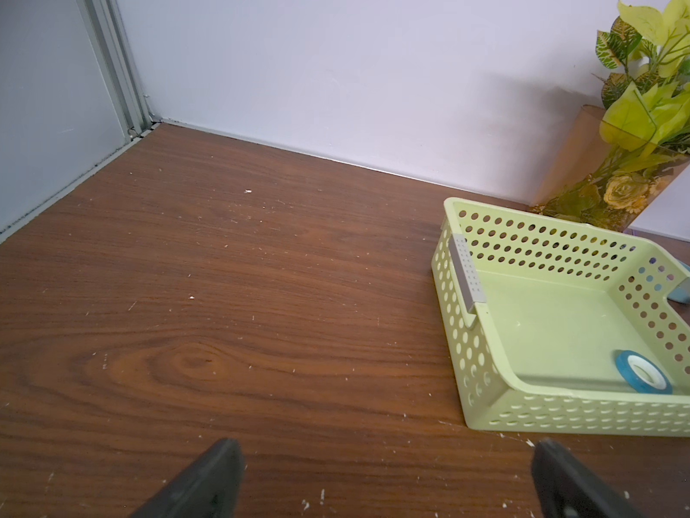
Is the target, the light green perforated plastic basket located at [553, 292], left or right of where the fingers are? right
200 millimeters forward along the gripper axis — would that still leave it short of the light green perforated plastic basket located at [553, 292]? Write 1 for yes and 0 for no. 1
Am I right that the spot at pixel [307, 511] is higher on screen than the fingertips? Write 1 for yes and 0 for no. 0
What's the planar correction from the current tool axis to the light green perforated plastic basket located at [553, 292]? right 220 millimeters, then down 106 millimeters
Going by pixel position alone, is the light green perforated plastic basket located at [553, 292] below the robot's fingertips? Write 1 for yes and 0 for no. 0
